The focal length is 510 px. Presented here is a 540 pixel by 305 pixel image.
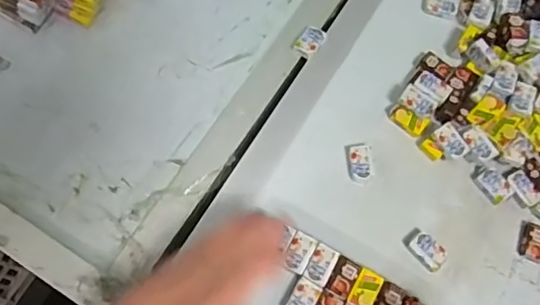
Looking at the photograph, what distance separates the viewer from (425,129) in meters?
0.387

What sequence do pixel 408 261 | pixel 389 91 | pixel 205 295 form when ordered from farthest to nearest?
pixel 389 91
pixel 408 261
pixel 205 295

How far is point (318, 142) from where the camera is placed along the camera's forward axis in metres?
0.383

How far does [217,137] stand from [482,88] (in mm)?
206

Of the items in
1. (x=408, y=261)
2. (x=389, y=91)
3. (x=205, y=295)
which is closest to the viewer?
(x=205, y=295)

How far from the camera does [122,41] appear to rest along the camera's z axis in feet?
1.343

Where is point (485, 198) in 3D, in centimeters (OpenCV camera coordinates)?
(15.9, 3.4, 37.6)

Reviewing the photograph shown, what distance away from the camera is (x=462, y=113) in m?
0.383

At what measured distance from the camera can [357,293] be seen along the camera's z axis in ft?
1.103

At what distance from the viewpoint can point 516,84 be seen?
15.55 inches

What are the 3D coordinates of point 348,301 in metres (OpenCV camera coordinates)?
(0.051, 0.097, 0.334)

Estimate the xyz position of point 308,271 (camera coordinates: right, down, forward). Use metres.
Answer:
(0.025, 0.079, 0.340)

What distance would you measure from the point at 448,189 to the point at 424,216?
29mm

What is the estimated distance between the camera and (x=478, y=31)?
412mm

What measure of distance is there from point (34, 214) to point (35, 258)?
0.030m

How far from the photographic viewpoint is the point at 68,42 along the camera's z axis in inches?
15.91

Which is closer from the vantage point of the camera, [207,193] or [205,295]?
[205,295]

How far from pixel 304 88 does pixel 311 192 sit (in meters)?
0.086

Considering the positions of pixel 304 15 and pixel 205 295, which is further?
pixel 304 15

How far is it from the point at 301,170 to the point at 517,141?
0.159 metres

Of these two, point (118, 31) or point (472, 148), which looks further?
point (118, 31)

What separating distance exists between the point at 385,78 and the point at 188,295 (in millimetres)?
233

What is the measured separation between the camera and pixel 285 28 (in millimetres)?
420
